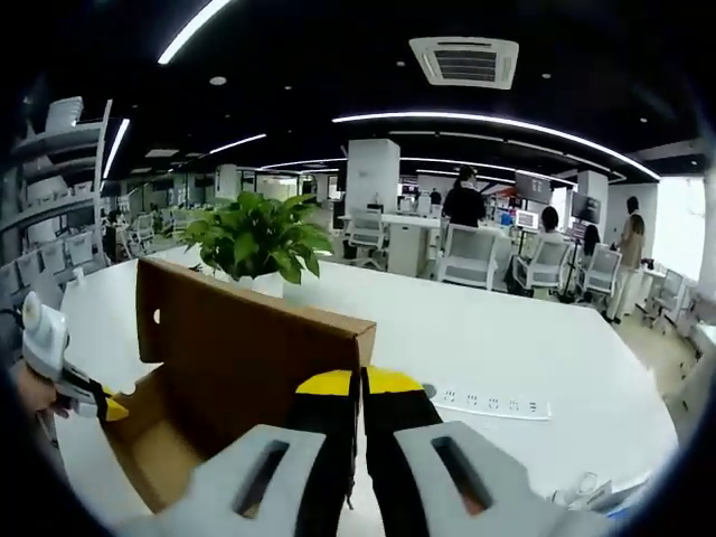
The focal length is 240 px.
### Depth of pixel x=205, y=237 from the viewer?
approximately 0.47 m

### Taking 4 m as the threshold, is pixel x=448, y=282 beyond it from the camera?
no

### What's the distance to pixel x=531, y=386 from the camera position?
approximately 0.33 m

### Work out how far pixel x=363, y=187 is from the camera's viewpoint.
approximately 5.46 m

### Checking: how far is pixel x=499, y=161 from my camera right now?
approximately 4.83 m

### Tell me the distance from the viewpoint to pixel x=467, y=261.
approximately 1.91 m

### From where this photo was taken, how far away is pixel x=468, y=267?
approximately 1.89 m

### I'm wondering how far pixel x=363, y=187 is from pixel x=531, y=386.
approximately 5.55 m

